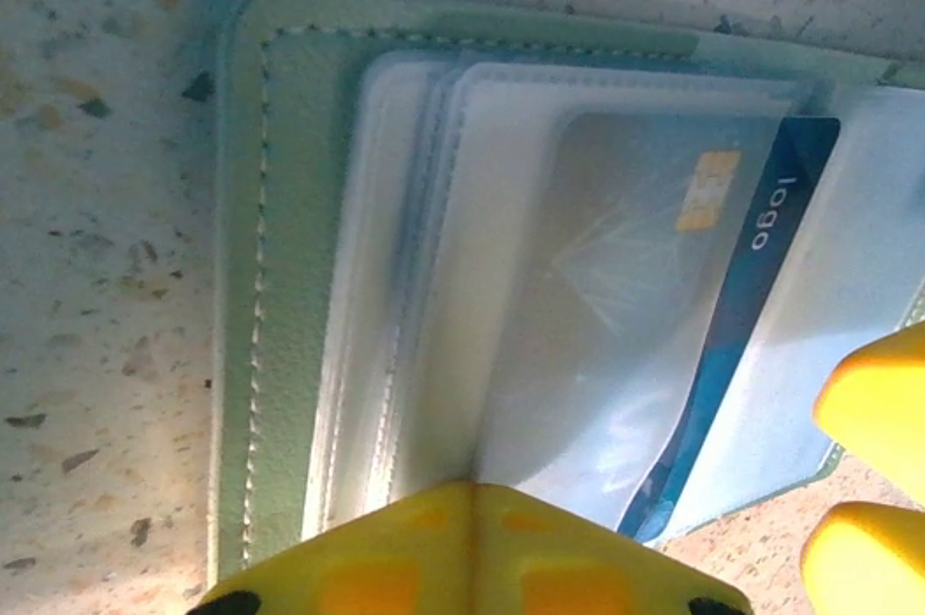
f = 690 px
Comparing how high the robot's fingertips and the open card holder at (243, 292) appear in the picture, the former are lower.
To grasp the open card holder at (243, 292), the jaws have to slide left.
